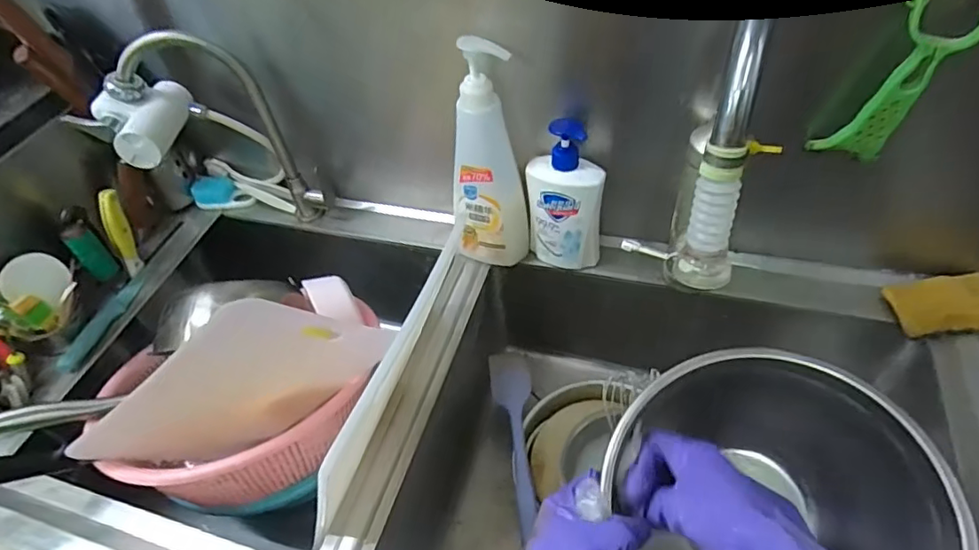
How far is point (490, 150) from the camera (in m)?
0.622
